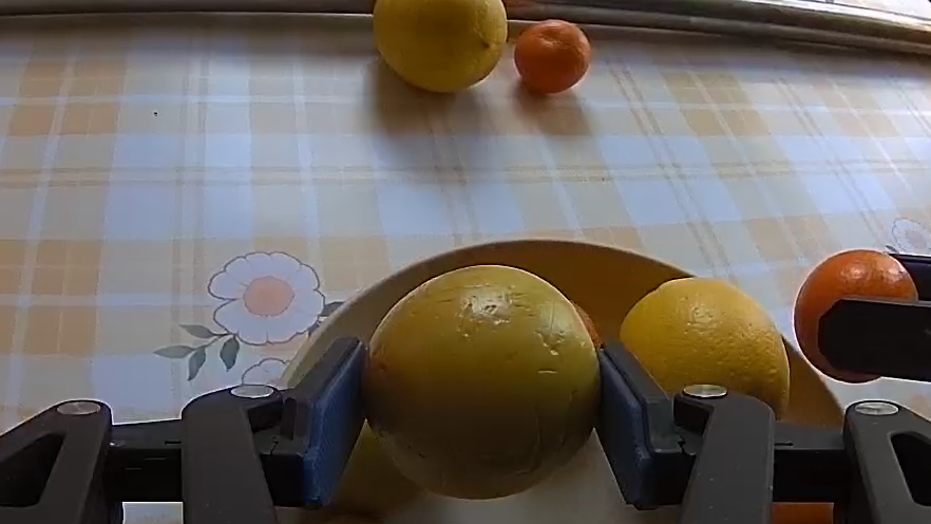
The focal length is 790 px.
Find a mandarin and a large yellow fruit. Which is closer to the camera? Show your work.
Mandarin: pixel (553, 58), depth: about 36.2 cm
Large yellow fruit: pixel (479, 379), depth: about 12.6 cm
Comparison: 12.6 < 36.2
Closer to the camera: large yellow fruit
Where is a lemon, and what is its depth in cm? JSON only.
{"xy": [440, 27], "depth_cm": 32.8}
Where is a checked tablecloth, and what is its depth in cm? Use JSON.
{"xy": [69, 171], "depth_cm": 28.0}
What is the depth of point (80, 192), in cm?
27.5
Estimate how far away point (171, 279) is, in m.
0.259
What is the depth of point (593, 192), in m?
0.338
